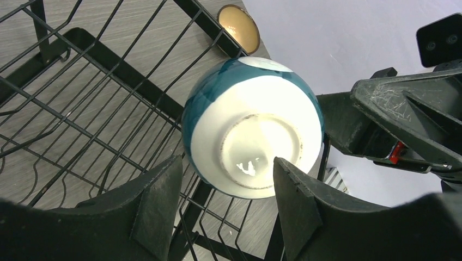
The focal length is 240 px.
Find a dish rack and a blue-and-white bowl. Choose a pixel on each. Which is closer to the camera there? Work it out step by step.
Dish rack: pixel (65, 141), depth ≈ 32.3 cm
Blue-and-white bowl: pixel (252, 116), depth ≈ 14.4 cm
Comparison: 14.4 < 32.3
Answer: blue-and-white bowl
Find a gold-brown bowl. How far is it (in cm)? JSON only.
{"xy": [235, 19], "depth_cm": 51.2}
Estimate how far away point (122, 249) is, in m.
0.066
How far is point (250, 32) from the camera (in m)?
0.529
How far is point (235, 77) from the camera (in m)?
0.152
